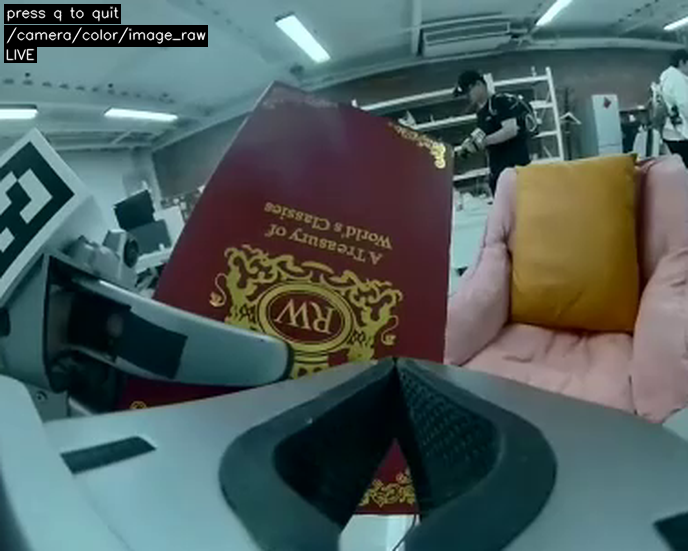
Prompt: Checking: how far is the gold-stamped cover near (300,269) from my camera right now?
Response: approximately 15 cm

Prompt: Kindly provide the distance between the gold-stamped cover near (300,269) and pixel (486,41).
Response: approximately 441 cm

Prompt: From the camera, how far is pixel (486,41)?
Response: approximately 259 cm

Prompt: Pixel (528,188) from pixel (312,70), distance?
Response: approximately 413 cm

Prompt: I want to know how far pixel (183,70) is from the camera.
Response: approximately 274 cm

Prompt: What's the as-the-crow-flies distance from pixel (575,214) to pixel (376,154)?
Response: approximately 71 cm

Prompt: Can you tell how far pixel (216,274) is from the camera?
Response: approximately 14 cm

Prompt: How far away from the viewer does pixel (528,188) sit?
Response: approximately 69 cm

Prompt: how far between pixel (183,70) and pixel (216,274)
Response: approximately 413 cm

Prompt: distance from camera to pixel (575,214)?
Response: approximately 56 cm

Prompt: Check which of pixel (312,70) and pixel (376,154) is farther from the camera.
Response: pixel (312,70)

